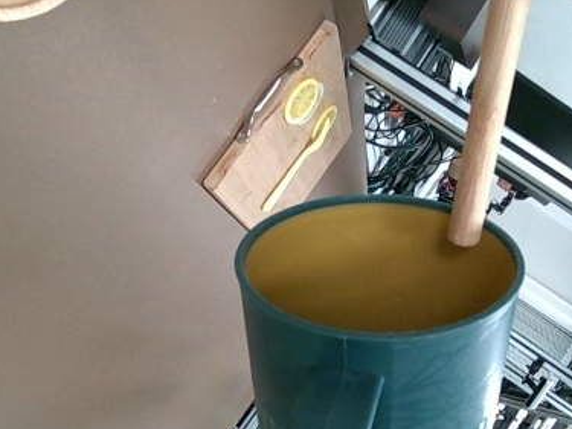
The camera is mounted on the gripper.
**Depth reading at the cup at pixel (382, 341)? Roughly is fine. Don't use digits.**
thirteen centimetres

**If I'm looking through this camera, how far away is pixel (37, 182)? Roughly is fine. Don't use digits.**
forty-five centimetres

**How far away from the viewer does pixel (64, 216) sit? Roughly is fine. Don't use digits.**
fifty centimetres

